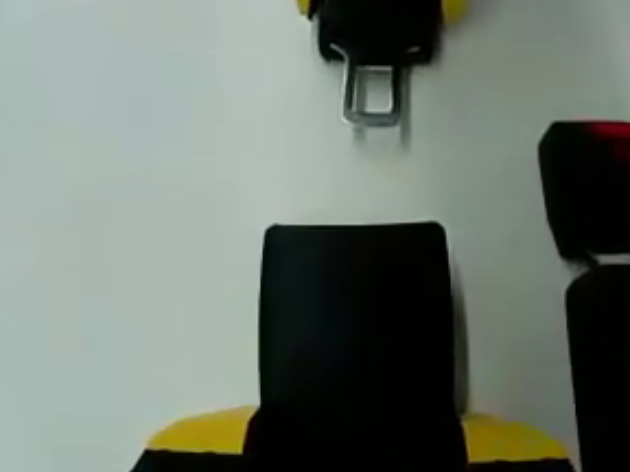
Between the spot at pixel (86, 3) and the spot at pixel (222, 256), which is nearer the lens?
the spot at pixel (222, 256)
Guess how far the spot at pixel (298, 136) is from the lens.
0.174 meters
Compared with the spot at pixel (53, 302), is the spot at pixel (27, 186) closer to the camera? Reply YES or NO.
NO
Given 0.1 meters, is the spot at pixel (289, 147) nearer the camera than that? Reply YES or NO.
NO
